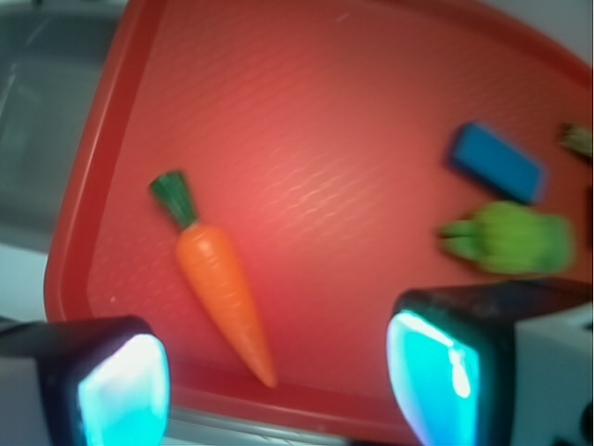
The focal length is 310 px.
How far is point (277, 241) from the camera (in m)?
0.198
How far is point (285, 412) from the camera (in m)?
0.170
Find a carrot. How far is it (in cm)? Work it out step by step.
Position in the image: (205, 253)
Endpoints: (165, 175), (271, 387)
Apparent size = √((271 − 165)² + (387 − 175)²) = 237 px
Actual size ≈ 14.4 cm
Depth = focal length × actual size / apparent size = 310 × 14.4 / 237 = 18.8 cm
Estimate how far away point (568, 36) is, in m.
0.242
